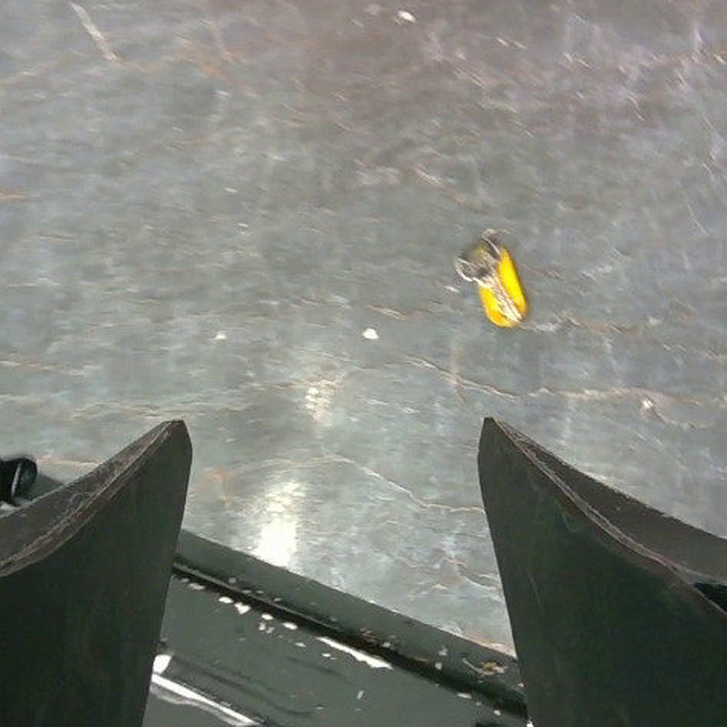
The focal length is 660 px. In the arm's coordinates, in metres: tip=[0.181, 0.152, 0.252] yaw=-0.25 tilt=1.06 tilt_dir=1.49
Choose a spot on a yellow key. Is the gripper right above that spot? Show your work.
Yellow key: pixel (486, 266)
Spot straight below the gripper: (459, 448)
Offset right in the picture: about 0.020 m
Offset up in the picture: about 0.103 m
Picture right, in the arm's axes = (cos(yaw), sin(yaw)) = (cos(-0.25), sin(-0.25)) = (0.969, -0.247)
Picture up, in the arm's axes = (-sin(yaw), cos(yaw)) = (0.247, 0.969)
Move = offset right * picture right + offset up * picture up = 0.020 * (0.969, -0.247) + 0.103 * (0.247, 0.969) = (0.045, 0.095) m
Goal = tip + move = (0.181, 0.152) + (0.045, 0.095) = (0.226, 0.247) m
Distance to move = sqrt(0.045^2 + 0.095^2) = 0.105 m
Lined up (within 0.02 m)? 0.105 >= 0.02, so no
